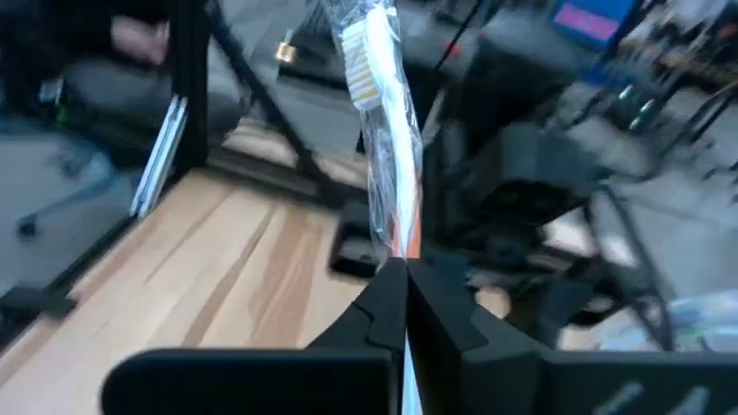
distance between the surface at [679, 19] and the surface at [135, 238]: 563 centimeters.
closer to viewer the surface at [213, 189] vs the surface at [135, 238]: The surface at [135, 238].
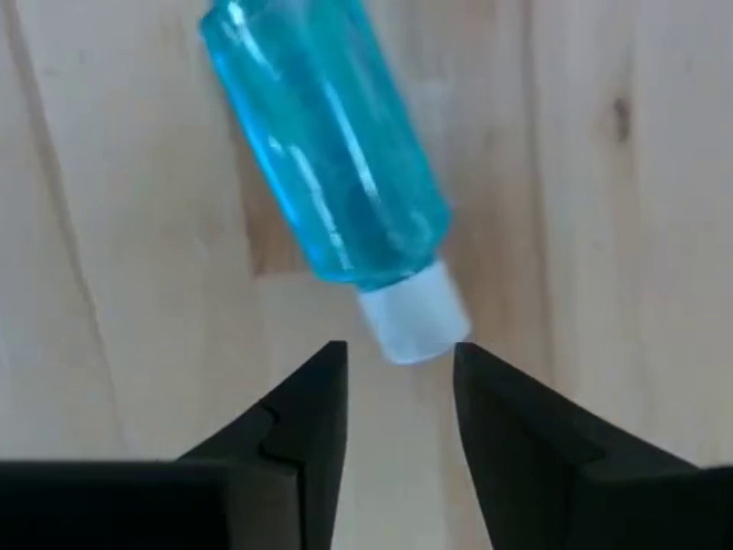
distance between the surface at [515, 80] and the surface at [397, 81]: 3 centimeters.
closer to viewer the surface at [263, 48] vs the surface at [435, 61]: The surface at [263, 48].
